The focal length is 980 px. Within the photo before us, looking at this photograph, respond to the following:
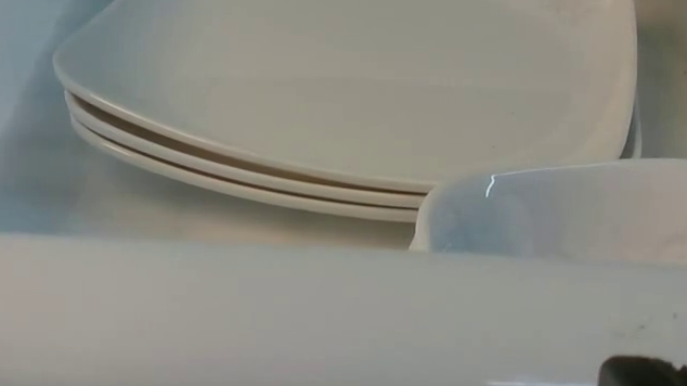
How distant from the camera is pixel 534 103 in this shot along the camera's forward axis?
0.399 metres

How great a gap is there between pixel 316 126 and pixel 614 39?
0.149m

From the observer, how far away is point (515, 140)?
37.7cm

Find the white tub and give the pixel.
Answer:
[155,316]

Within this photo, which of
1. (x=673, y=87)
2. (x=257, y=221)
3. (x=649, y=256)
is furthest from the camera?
(x=673, y=87)

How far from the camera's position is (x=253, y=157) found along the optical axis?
31.4 cm

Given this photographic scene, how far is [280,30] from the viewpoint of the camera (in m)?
0.431

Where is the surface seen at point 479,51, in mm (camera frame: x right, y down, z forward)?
(59, -62, 429)

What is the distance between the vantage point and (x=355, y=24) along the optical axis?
1.449ft

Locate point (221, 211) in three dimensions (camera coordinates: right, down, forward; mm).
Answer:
(-44, 7, 352)

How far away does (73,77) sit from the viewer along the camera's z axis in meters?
0.358

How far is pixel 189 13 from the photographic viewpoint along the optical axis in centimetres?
43.1

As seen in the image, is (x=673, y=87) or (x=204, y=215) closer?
(x=204, y=215)

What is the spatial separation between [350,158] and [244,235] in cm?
5.0

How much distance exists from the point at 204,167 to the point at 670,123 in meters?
0.229

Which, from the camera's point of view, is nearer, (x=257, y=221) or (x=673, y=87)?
(x=257, y=221)

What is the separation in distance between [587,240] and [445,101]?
13.8 cm

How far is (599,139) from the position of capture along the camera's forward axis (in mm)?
374
